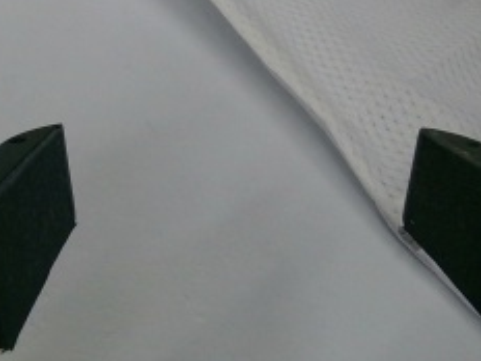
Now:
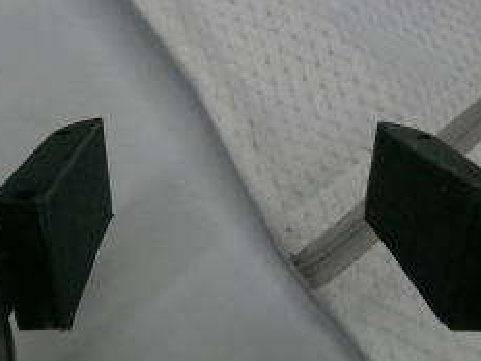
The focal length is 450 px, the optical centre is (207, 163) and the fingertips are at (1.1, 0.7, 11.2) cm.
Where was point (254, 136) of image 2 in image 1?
[365, 157]
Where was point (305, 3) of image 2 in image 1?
[392, 74]
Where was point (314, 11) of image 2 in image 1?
[398, 79]
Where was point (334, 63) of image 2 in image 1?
[416, 111]
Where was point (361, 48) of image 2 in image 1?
[435, 100]
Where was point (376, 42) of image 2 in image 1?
[446, 96]
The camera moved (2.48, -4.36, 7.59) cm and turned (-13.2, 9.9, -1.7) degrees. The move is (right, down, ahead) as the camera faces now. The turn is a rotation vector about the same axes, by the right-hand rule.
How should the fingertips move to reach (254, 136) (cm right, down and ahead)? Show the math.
Same point in image 1: (365, 157)
Lens distortion: small
Without the rotation = (365, 157) rotated by (13.2, -9.9, 1.7) degrees = (286, 57)
Shift in y = 57 - 136 = -79 px
Pixels from centre = 57 - 163 = -106 px
Depth = (focal length × move down - pixels from centre × move ahead) / shift = (450 × (-4.36) - (-106) × 7.59) / (-79) = (-1962 - (-804.54)) / (-79) = -1157.46 / (-79) = 14.7 cm
Right of the camera = (x - centre x) × depth / focal length = (254 - 207) × 14.7 / 450 = 1.5 cm
Down from the camera = (y - centre y) × depth / focal length = (136 - 163) × 14.7 / 450 = -0.9 cm
From the fingertips = (right, down, depth) - fingertips = (1.5, -0.9, 14.7) - (1.1, 0.7, 11.2) = (0.4, -1.6, 3.5) cm
Would closing now pinch that exact spot? no
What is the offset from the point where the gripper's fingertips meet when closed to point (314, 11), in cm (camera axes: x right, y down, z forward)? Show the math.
Same point in image 1: (398, 79)
Lens distortion: small
Without the rotation = (398, 79) rotated by (13.2, -9.9, 1.7) degrees = (325, -22)
Shift in y = -22 - 11 = -33 px
Pixels from centre = -22 - 163 = -185 px
Depth = (focal length × move down - pixels from centre × move ahead) / shift = (450 × (-4.36) - (-185) × 7.59) / (-33) = (-1962 - (-1404.15)) / (-33) = -557.85 / (-33) = 16.9 cm
Right of the camera = (x - centre x) × depth / focal length = (314 - 207) × 16.9 / 450 = 4.0 cm
Down from the camera = (y - centre y) × depth / focal length = (11 - 163) × 16.9 / 450 = -5.7 cm
From the fingertips = (right, down, depth) - fingertips = (4.0, -5.7, 16.9) - (1.1, 0.7, 11.2) = (2.9, -6.4, 5.7) cm
Would closing now pinch that exact spot? no
